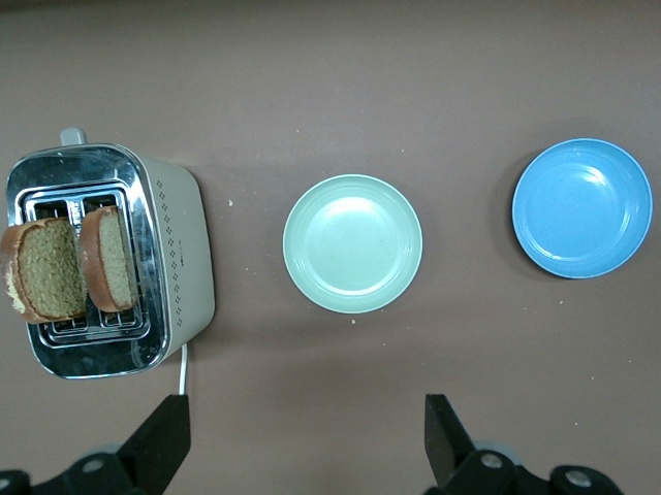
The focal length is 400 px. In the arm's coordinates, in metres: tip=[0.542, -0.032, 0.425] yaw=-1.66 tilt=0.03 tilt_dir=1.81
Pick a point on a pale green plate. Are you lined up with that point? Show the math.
Pale green plate: pixel (352, 239)
Spot straight below the gripper: (335, 265)
Gap right in the image ≈ 0.026 m
Gap up in the image ≈ 0.037 m
Image right, in the arm's axes = (cos(yaw), sin(yaw)) = (cos(-1.66), sin(-1.66)) = (-0.089, -0.996)
Image up, in the arm's axes = (-sin(yaw), cos(yaw)) = (0.996, -0.089)
Move = gap right × image right + gap up × image up = 0.026 × (-0.089, -0.996) + 0.037 × (0.996, -0.089) = (0.035, -0.029) m
New position = tip + move = (0.542, -0.032) + (0.035, -0.029) = (0.577, -0.061) m
Distance to move = √(0.035² + (-0.029)²) = 0.045 m
Lined up (within 0.02 m)? 0.045 ≥ 0.02, so no
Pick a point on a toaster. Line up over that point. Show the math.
Toaster: pixel (79, 177)
Spot straight below the gripper: (335, 265)
Gap right in the image ≈ -0.258 m
Gap up in the image ≈ 0.119 m
Image right, in the arm's axes = (cos(yaw), sin(yaw)) = (cos(-1.66), sin(-1.66)) = (-0.089, -0.996)
Image up, in the arm's axes = (-sin(yaw), cos(yaw)) = (0.996, -0.089)
Move = gap right × image right + gap up × image up = -0.258 × (-0.089, -0.996) + 0.119 × (0.996, -0.089) = (0.141, 0.246) m
New position = tip + move = (0.542, -0.032) + (0.141, 0.246) = (0.683, 0.214) m
Distance to move = √(0.141² + 0.246²) = 0.284 m
Lined up to begin with (within 0.02 m)? 0.284 ≥ 0.02, so no
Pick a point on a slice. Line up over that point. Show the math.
Slice: pixel (44, 284)
Spot straight below the gripper: (335, 265)
Gap right in the image ≈ -0.284 m
Gap up in the image ≈ 0.012 m (as if seen from straight overhead; perspective puts the point's pixel below the landing spot)
Image right, in the arm's axes = (cos(yaw), sin(yaw)) = (cos(-1.66), sin(-1.66)) = (-0.089, -0.996)
Image up, in the arm's axes = (-sin(yaw), cos(yaw)) = (0.996, -0.089)
Move = gap right × image right + gap up × image up = -0.284 × (-0.089, -0.996) + 0.012 × (0.996, -0.089) = (0.037, 0.282) m
New position = tip + move = (0.542, -0.032) + (0.037, 0.282) = (0.579, 0.250) m
Distance to move = √(0.037² + 0.282²) = 0.284 m
Lined up to begin with (within 0.02 m)? 0.284 ≥ 0.02, so no
